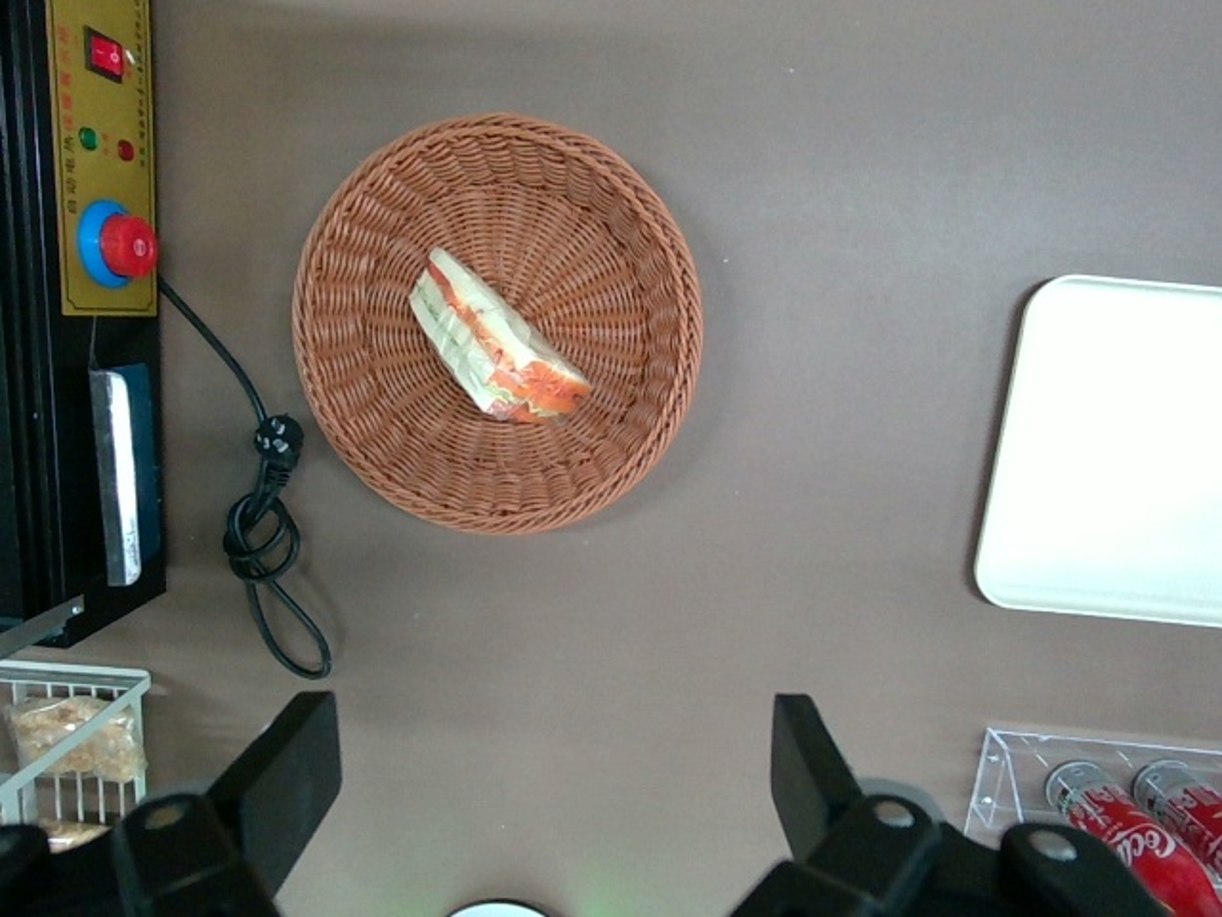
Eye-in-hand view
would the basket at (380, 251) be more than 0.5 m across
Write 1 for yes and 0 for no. 0
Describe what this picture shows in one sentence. A wrapped sandwich sits in a round wicker basket on a grey-brown surface, with a black appliance and its cord to the left, a white tray to the right, and red Coca-Cola containers in a clear bin at the lower right.
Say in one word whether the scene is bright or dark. Bright
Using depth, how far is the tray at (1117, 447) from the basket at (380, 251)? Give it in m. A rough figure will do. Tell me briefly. About 0.59 m apart.
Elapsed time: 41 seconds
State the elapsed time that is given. 41 seconds
